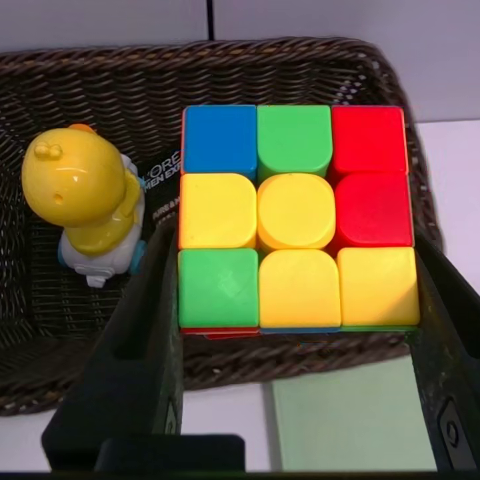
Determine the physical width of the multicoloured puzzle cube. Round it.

Around 0.06 m.

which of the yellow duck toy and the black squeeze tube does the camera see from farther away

The black squeeze tube.

